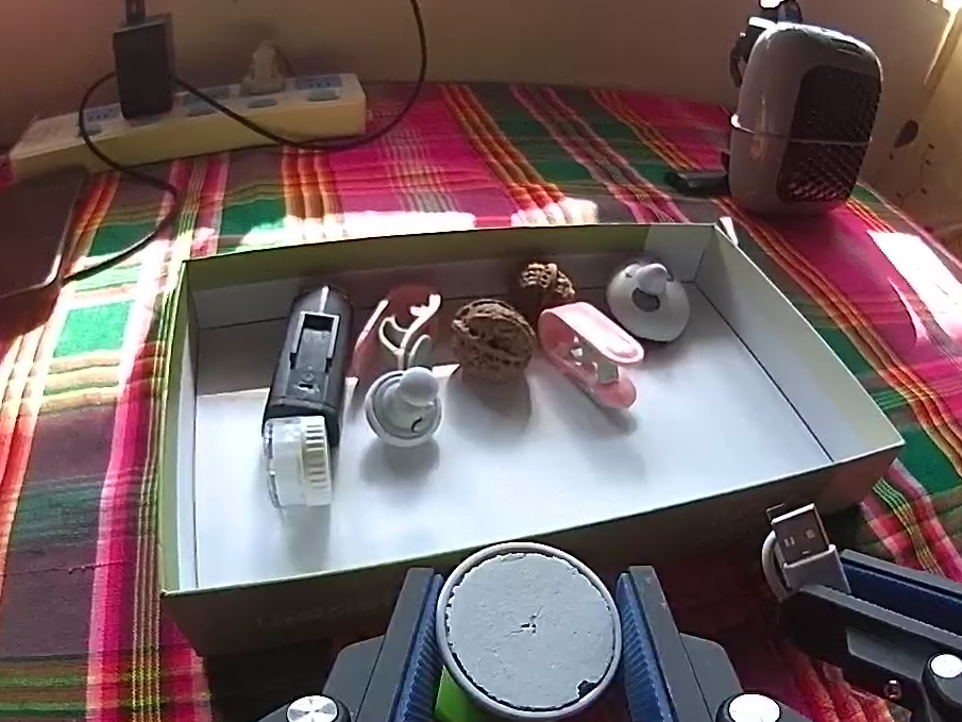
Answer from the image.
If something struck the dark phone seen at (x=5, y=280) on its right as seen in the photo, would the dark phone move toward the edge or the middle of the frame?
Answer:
the edge
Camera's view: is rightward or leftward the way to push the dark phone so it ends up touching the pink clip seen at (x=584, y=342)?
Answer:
rightward
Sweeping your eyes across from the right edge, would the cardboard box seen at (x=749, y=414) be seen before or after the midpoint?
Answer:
before
